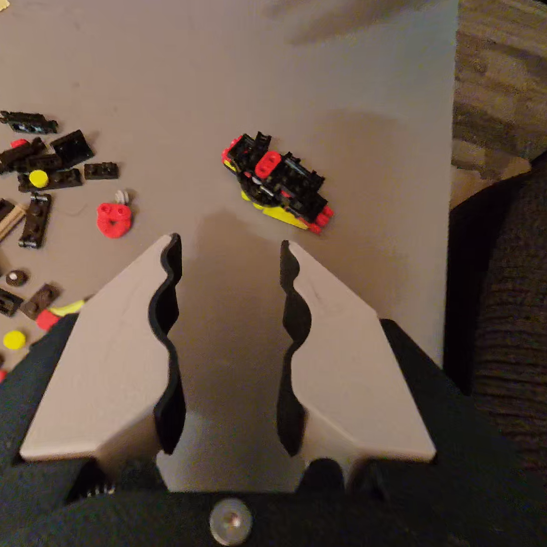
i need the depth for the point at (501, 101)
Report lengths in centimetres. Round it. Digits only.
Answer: 135
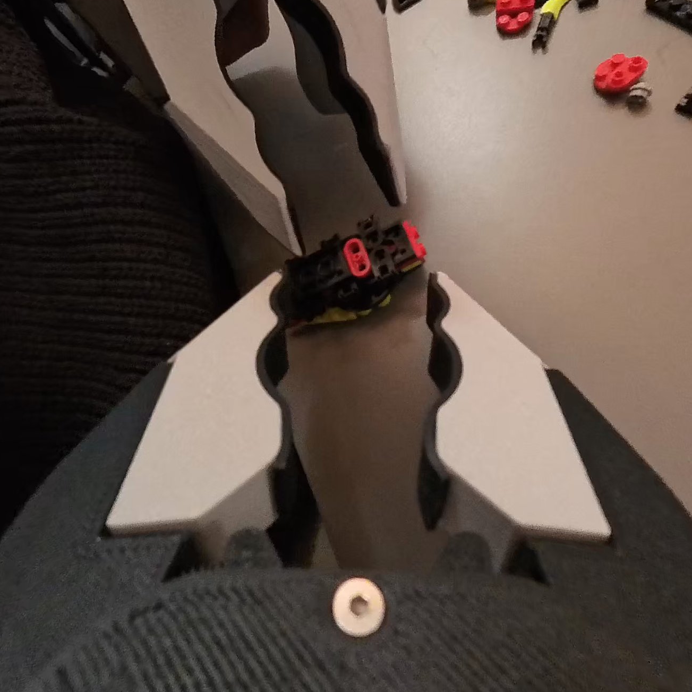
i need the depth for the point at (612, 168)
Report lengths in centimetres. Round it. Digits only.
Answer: 15
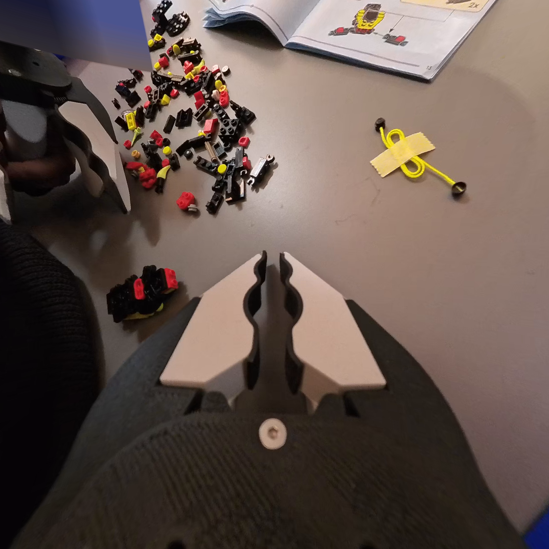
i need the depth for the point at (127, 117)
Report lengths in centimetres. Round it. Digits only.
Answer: 25
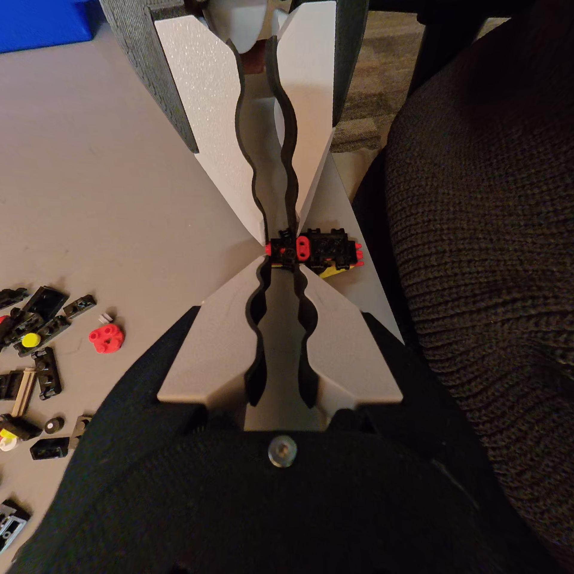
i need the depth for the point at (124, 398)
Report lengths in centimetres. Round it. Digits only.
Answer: 6
